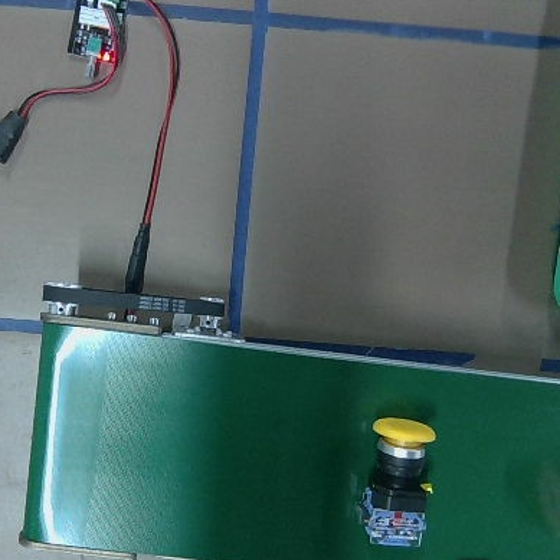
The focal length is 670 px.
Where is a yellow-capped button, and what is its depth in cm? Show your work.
Location: (400, 432)
Edge pixels: (375, 431), (434, 431)
Size in the image = 434 − 375 = 59 px
Physical size ≈ 3.8 cm
Distance = focal length × physical size ÷ size in the image = 670 × 3.8 ÷ 59 = 43.2 cm
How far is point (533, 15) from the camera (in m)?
0.488
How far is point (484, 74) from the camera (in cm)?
49.2
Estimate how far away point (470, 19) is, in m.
0.488
